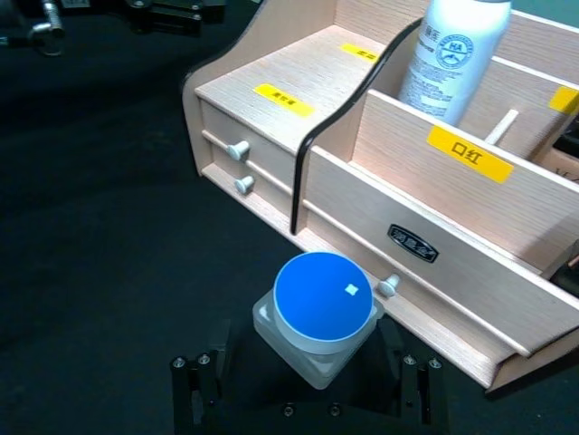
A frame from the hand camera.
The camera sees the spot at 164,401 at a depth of 20.5 centimetres.
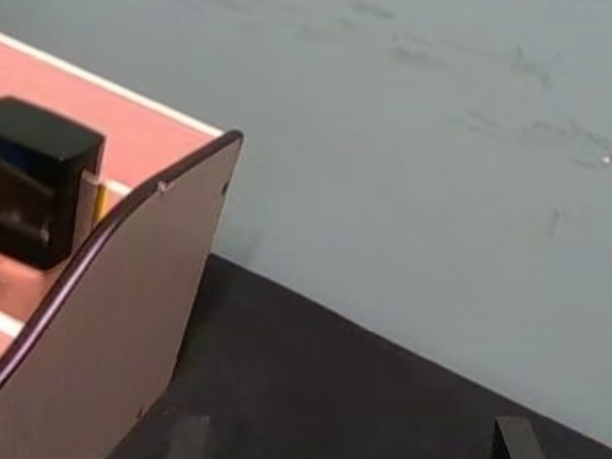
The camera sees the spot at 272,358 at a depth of 38.1 centimetres.
